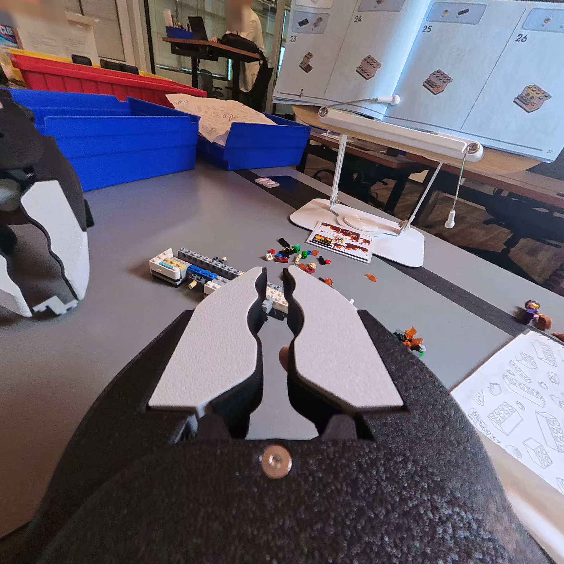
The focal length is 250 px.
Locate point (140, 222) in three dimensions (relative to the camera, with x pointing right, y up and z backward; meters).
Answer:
(-0.196, 0.084, -0.345)

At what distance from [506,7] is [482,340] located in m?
0.35

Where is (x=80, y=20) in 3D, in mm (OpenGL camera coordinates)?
(-765, 992, -945)

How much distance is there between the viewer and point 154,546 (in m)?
0.04

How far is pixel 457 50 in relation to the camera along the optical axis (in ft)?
0.94

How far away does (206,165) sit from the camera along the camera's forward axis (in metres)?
0.60

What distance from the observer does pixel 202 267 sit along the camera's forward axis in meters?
0.28

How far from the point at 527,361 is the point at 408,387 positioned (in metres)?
0.28

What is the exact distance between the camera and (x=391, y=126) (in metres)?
0.32

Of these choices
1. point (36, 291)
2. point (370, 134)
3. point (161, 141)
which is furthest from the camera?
point (161, 141)

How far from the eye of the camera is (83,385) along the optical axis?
6.52 inches

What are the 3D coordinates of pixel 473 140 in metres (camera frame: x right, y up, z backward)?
(0.218, 0.162, -0.293)

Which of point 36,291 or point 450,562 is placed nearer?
point 450,562

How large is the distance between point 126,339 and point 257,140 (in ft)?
1.83

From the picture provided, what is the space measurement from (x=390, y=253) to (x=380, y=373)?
1.183 ft

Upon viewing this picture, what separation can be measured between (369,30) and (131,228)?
0.39 metres

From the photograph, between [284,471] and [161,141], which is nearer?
[284,471]

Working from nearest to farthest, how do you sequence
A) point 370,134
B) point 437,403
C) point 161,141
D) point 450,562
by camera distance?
1. point 450,562
2. point 437,403
3. point 370,134
4. point 161,141

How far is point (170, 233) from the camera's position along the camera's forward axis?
1.097 feet

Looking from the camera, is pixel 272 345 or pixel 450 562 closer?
pixel 450 562

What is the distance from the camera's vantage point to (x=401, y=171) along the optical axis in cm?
179.2

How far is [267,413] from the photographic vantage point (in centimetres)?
17.4
